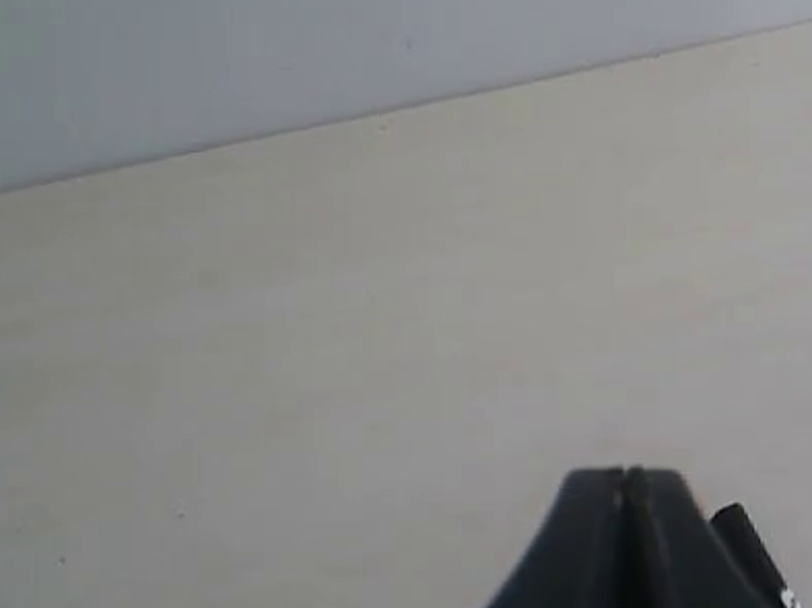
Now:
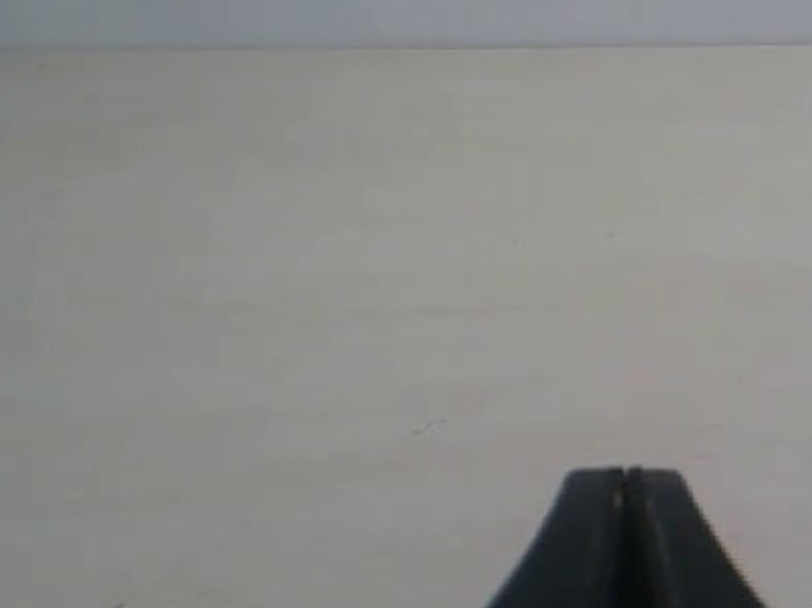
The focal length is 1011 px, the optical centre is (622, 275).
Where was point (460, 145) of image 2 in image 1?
[3, 405]
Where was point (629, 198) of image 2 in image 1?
[213, 458]
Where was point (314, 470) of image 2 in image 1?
out of view
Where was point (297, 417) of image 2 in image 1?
out of view
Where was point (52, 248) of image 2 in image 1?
out of view
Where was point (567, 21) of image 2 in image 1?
[128, 157]
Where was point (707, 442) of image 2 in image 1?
out of view
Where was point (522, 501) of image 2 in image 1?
out of view
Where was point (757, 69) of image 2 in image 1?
[368, 180]
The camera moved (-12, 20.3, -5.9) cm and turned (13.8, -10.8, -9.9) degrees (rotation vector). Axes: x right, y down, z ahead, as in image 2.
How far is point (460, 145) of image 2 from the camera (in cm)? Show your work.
In image 1: (3, 405)
Lens distortion: small
Corrected for the turn = (3, 405) rotated by (-13.8, 10.8, 9.9) degrees = (186, 549)
Parallax in y = 549 - 145 = 404 px
Pixels from centre = 549 - 275 = 274 px
Depth = (focal length * move down - pixels from centre * move ahead) / parallax = (1011 * 20.3 - 274 * (-5.9)) / 404 = (20523.3 - (-1616.6)) / 404 = 22139.9 / 404 = 54.8 cm
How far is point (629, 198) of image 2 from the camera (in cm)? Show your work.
In image 1: (213, 458)
Lens distortion: small
Corrected for the turn = (213, 458) rotated by (-13.8, 10.8, 9.9) degrees = (356, 646)
Parallax in y = 646 - 198 = 448 px
Pixels from centre = 646 - 275 = 371 px
Depth = (focal length * move down - pixels from centre * move ahead) / parallax = (1011 * 20.3 - 371 * (-5.9)) / 448 = (20523.3 - (-2188.9)) / 448 = 22712.2 / 448 = 50.7 cm
